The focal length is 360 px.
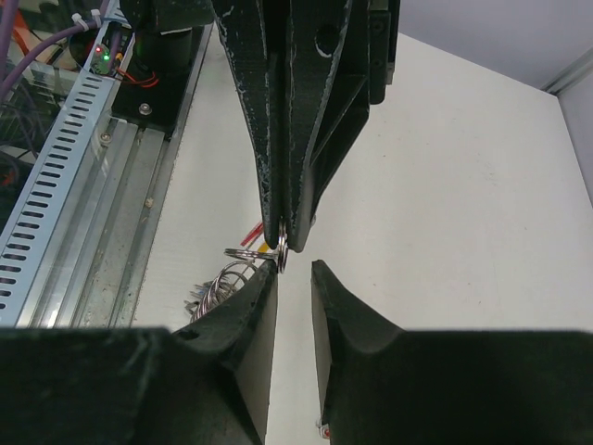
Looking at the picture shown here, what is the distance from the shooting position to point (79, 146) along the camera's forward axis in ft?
1.242

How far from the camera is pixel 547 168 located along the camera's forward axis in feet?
2.110

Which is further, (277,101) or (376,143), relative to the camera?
(376,143)

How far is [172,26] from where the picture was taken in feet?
1.176

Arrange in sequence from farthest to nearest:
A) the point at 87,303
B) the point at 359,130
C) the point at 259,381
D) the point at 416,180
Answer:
the point at 416,180, the point at 87,303, the point at 359,130, the point at 259,381

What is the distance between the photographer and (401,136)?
54.6cm

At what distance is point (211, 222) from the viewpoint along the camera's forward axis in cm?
39.0

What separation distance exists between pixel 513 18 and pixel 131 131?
2.337 ft

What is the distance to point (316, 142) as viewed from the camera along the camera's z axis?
13.9 cm

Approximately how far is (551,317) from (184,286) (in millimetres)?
497

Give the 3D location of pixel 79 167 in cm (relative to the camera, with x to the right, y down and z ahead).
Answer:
(-22.6, -6.0, 37.0)

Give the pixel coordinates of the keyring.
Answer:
(227,273)

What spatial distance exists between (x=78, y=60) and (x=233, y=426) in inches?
19.51

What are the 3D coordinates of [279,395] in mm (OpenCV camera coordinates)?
(-18, 164, 346)

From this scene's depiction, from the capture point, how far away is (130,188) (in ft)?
1.244

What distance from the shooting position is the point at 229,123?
450 mm

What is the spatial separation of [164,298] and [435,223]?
14.28 inches

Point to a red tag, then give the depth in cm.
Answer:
(253, 234), 40.0 cm

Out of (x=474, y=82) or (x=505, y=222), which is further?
(x=474, y=82)
